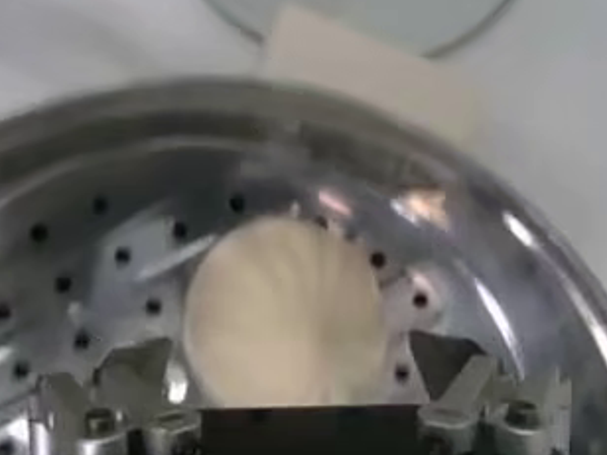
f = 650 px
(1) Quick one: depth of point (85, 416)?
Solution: approx. 15.4 cm
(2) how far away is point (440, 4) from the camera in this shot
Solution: approx. 44.4 cm
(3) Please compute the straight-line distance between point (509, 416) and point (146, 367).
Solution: approx. 9.7 cm
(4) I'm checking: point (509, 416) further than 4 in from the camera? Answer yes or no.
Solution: yes
